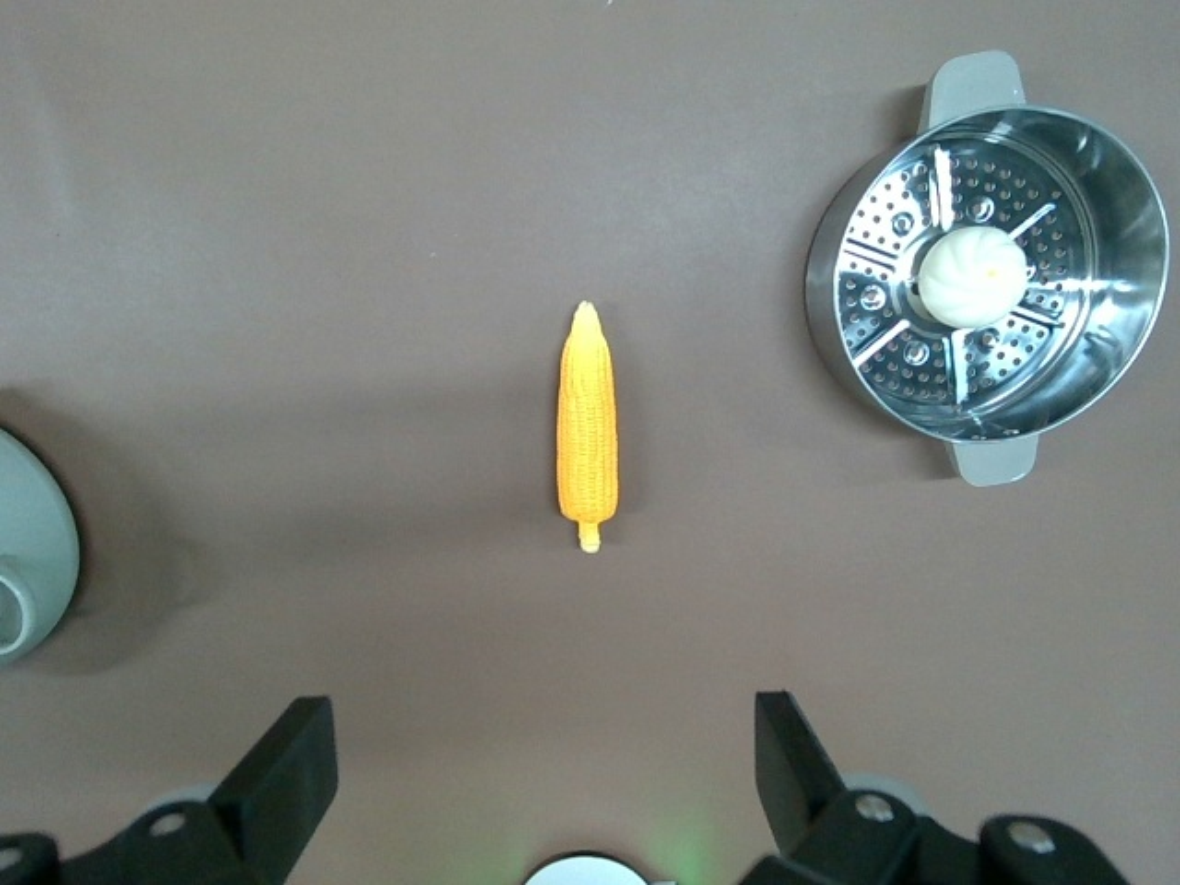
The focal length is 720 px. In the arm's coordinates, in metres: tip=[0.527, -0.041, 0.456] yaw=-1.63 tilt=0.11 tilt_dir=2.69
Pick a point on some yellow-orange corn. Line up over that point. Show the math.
Yellow-orange corn: pixel (590, 434)
Going straight down, the gripper lands at: (596, 410)
Offset right in the picture ~ -0.005 m
Offset up in the picture ~ -0.019 m
Picture right, in the arm's axes = (cos(yaw), sin(yaw)) = (cos(-1.63), sin(-1.63)) = (-0.059, -0.998)
Picture up, in the arm's axes = (-sin(yaw), cos(yaw)) = (0.998, -0.059)
Move = offset right * picture right + offset up * picture up = -0.005 * (-0.059, -0.998) + (-0.019) * (0.998, -0.059) = (-0.019, 0.006) m
New position = tip + move = (0.527, -0.041) + (-0.019, 0.006) = (0.508, -0.035) m
Distance to move = sqrt((-0.019)**2 + 0.006**2) = 0.01992 m
Already lined up (within 0.02 m)? 0.01992 < 0.02, so yes
